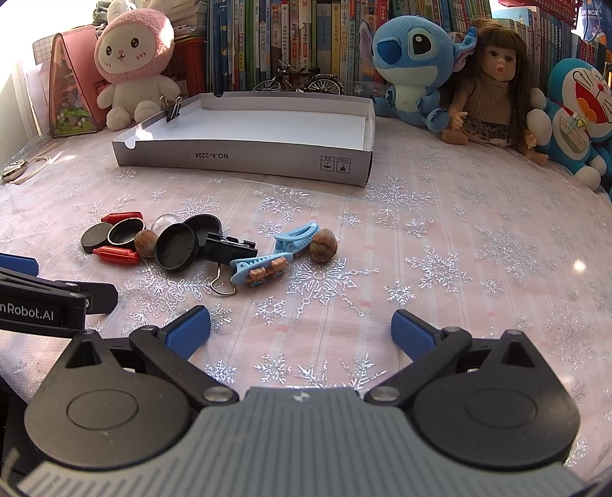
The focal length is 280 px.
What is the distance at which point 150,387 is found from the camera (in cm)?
5.3

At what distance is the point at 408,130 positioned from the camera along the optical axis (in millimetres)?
389

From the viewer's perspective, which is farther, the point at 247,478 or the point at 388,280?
the point at 388,280

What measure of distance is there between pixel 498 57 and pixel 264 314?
0.48m

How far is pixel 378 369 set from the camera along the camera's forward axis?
13.3 centimetres

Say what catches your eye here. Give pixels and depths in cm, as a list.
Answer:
- small clip [173, 111]: 37.6 cm
- shallow white cardboard tray [245, 163]: 26.1 cm
- black binder clip [230, 250]: 17.2 cm

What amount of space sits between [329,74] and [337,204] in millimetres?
380

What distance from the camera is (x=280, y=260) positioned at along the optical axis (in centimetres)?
16.9

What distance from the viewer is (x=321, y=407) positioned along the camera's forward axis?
52mm

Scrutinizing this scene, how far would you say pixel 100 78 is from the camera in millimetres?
416

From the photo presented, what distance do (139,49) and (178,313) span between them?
47.3 centimetres

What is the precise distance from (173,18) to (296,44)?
262 millimetres

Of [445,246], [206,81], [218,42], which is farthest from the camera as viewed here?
[206,81]

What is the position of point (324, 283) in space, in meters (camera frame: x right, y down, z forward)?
(0.014, 0.025, 0.174)

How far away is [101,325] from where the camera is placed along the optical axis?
14.2 centimetres

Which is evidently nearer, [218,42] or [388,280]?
[388,280]

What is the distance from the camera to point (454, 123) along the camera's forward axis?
1.129ft

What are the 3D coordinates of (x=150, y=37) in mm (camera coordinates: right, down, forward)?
(-260, -354, 343)
